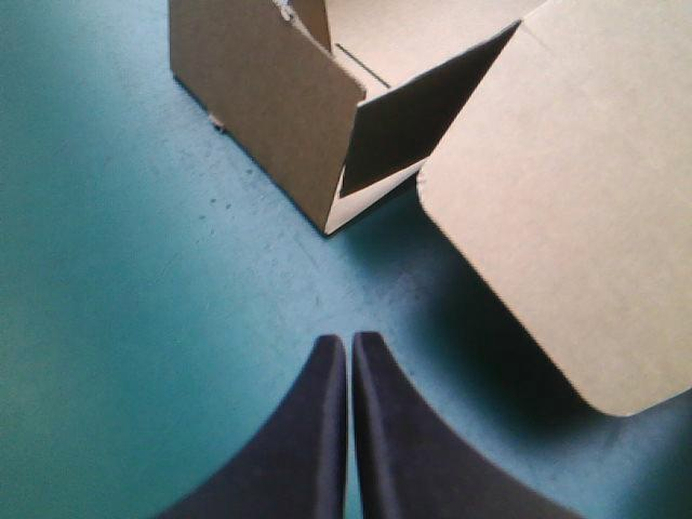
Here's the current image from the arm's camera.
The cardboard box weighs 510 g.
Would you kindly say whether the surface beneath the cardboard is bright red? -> No, it isn't.
I need to know: is the box located at (416, 124) nearer the camera than pixel (154, 188) is? -> yes
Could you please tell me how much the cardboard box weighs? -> 510 g.
Compute the depth of the spot located at (130, 281) in camera coordinates. Tell me briefly. -> Its depth is about 11.7 in.
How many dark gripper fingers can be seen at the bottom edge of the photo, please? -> Two fingers.
Depth-wise, how much farther is pixel (195, 244) than pixel (106, 417)? Tell me briefly. -> I'd say 1.8 in.
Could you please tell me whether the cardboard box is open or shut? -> The cardboard box is open.
